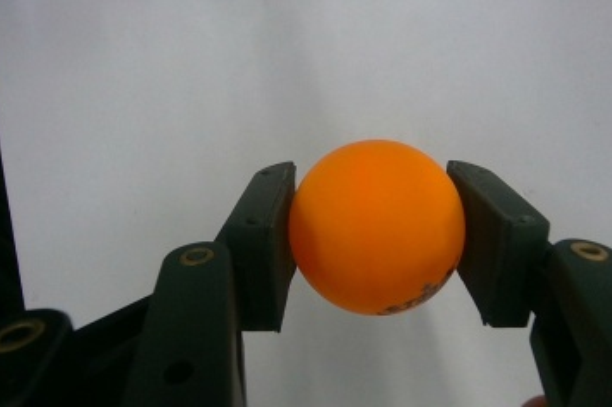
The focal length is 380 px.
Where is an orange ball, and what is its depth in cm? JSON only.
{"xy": [378, 228], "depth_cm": 8.0}
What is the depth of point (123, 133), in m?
0.190
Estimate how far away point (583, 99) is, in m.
0.161
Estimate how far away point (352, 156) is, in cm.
8.8
